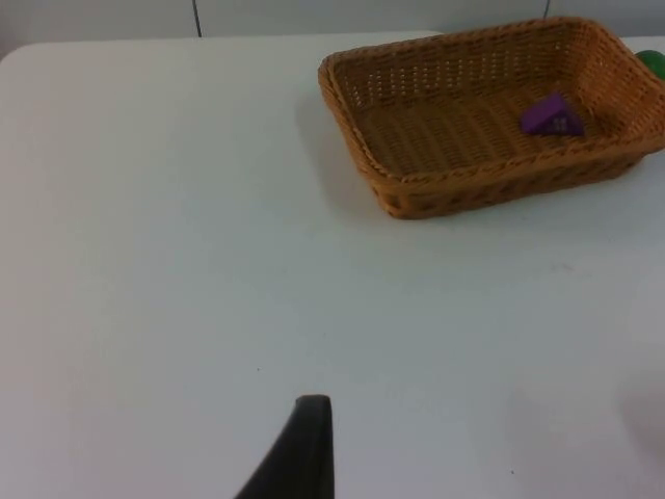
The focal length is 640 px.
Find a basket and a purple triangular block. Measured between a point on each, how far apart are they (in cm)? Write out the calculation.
Basket: pixel (428, 109), depth ≈ 65.7 cm
Purple triangular block: pixel (551, 116), depth ≈ 60.9 cm
Gap across the image ≈ 11.1 cm
Depth gap = 65.7 - 60.9 = 4.8 cm
Distance = √(gap across the image² + depth gap²) = √(11.1² + 4.8²) = 12.1 cm
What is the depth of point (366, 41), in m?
0.764
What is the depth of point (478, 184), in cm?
50.9
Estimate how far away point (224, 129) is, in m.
0.647
